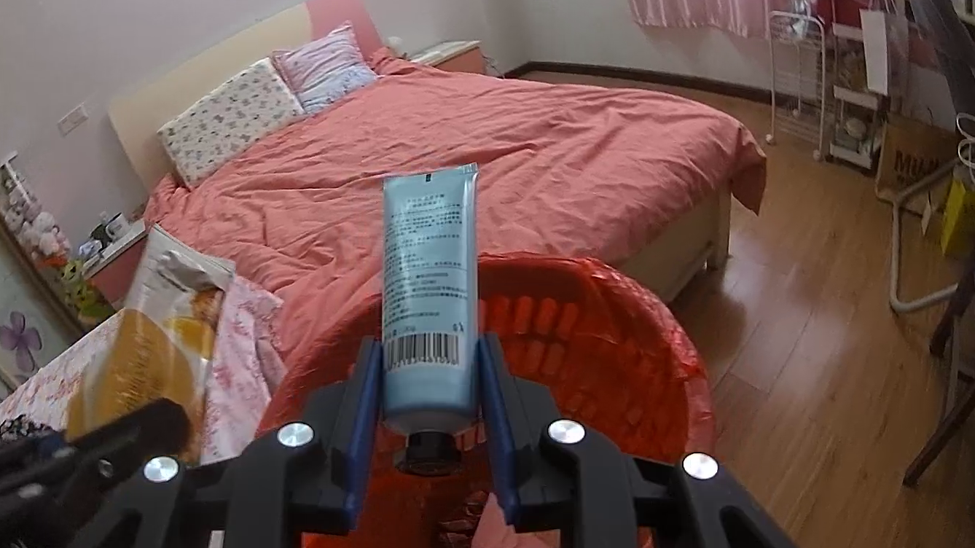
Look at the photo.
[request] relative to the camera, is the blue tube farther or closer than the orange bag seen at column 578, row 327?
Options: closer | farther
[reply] closer
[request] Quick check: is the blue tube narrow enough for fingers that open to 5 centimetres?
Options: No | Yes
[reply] Yes
